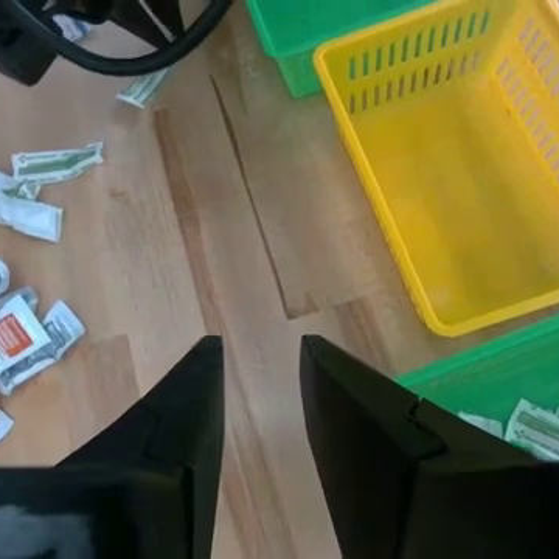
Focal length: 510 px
[request] Is the yellow bin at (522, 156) found on the right side of the jaws from the camera's view?
[reply] Yep
[request] What is the distance between the camera and the yellow bin?
[reply] 26.8 centimeters
[request] How much higher or lower than the tool line is the yellow bin, as seen by the wrist camera?
[reply] Up by 2.2 centimeters
